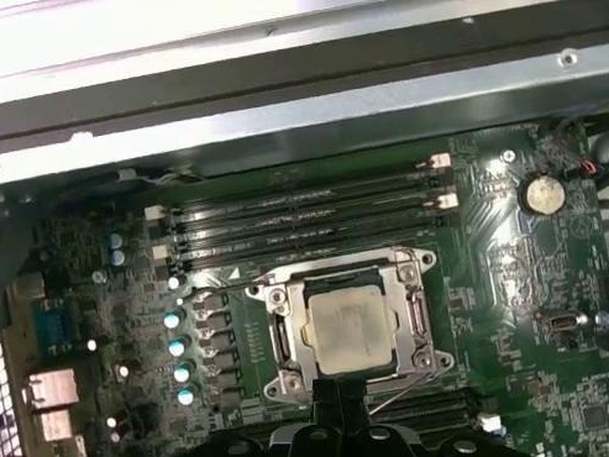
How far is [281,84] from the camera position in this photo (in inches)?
4.40

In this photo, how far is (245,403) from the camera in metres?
0.266

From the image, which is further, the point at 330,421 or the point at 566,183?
the point at 566,183

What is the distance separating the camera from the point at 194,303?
0.265 meters

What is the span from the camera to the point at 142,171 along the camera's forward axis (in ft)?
0.753

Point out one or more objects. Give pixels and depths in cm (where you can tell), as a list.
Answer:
- silvery cpu cover (414, 309): 25.6 cm
- thin wire lever (418, 381)

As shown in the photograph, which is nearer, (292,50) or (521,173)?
(292,50)

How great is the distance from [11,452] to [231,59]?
0.712 ft

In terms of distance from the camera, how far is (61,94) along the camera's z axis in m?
0.113

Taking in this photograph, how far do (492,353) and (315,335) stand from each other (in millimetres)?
96

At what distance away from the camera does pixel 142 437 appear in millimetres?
267

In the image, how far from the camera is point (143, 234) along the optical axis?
10.43 inches

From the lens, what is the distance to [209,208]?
10.31 inches

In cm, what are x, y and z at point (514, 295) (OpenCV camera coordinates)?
(11.2, 3.6, 26.1)

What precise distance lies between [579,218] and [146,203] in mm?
233

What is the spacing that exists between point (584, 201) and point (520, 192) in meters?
0.035

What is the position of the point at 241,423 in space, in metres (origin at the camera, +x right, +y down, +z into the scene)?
(-0.034, 0.105, 0.267)

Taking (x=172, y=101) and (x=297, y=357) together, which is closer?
(x=172, y=101)
